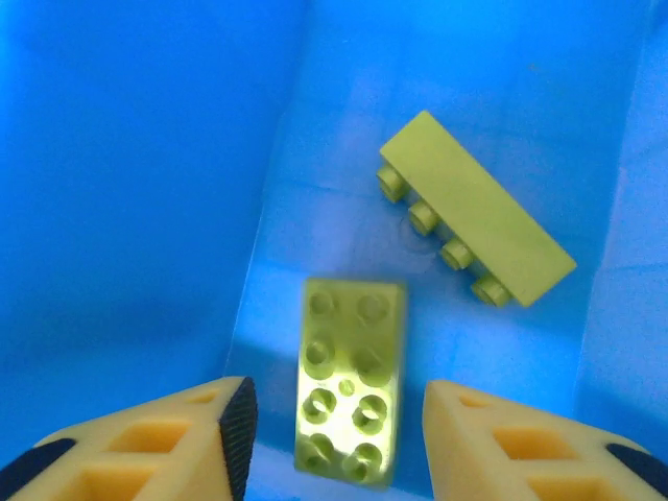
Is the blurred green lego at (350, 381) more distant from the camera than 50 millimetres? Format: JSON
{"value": true}
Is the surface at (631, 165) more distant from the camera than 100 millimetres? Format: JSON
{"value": true}
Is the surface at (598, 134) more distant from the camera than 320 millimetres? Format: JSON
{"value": false}
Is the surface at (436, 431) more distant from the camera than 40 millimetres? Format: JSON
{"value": true}
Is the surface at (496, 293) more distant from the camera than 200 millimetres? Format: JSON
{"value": false}
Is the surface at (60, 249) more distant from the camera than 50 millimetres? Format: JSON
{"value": true}
